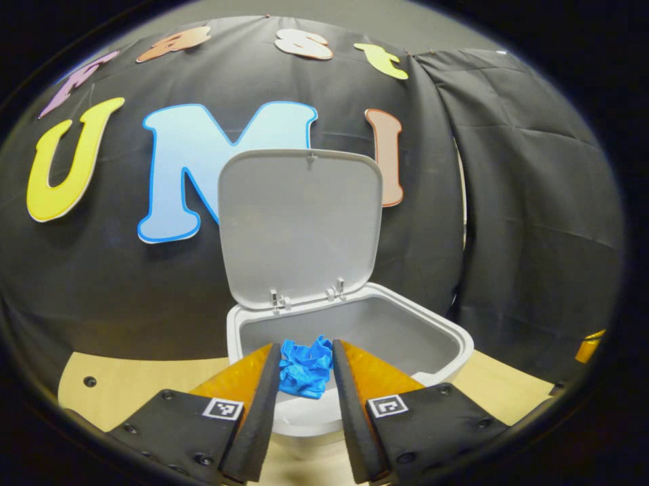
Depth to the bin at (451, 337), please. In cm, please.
It's 19.7 centimeters away.
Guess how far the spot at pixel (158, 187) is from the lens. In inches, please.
12.5 inches or so.
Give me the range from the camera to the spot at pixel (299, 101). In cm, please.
Roughly 43.6 centimeters from the viewpoint.
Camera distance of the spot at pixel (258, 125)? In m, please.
The spot at pixel (258, 125) sits about 0.398 meters away.
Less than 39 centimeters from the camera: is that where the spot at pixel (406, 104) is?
no
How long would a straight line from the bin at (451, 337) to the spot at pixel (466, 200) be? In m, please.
0.667 meters
